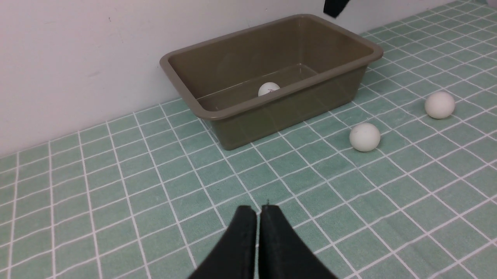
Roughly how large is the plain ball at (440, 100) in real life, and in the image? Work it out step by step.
Real size ≈ 4.0 cm
Opposite edges: (440, 91), (440, 118)
Size in the image = 118 − 91 = 27 px
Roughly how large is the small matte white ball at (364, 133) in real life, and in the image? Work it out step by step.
Real size ≈ 4.0 cm
Opposite edges: (364, 123), (364, 151)
Size in the image = 151 − 123 = 28 px
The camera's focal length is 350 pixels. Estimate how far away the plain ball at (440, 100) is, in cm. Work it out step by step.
Distance from the camera = focal length × real size ÷ size in the image = 350 × 4.0 ÷ 27 = 51.9 cm
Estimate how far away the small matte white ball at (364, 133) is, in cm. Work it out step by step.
Distance from the camera = focal length × real size ÷ size in the image = 350 × 4.0 ÷ 28 = 50.0 cm
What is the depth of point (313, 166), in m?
0.486
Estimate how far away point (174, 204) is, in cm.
46.2
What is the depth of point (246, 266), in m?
0.079
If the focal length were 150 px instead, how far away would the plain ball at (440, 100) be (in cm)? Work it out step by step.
Distance from the camera = focal length × real size ÷ size in the image = 150 × 4.0 ÷ 27 = 22.2 cm
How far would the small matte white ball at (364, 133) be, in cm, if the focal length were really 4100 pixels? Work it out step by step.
Distance from the camera = focal length × real size ÷ size in the image = 4100 × 4.0 ÷ 28 = 585.7 cm
